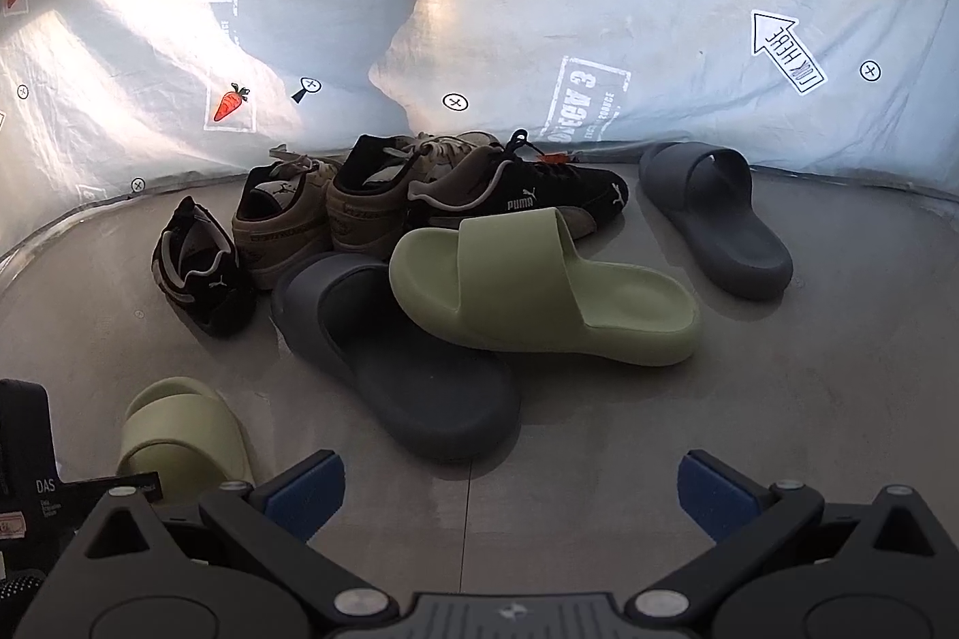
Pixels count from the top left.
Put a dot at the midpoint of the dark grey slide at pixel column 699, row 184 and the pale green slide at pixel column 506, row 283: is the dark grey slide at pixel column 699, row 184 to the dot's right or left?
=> right
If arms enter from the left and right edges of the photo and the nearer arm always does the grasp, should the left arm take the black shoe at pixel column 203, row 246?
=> yes
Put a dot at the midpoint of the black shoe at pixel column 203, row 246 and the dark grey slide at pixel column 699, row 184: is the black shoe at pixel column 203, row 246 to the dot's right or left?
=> left
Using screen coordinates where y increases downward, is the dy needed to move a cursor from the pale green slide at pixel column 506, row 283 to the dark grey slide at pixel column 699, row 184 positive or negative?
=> negative
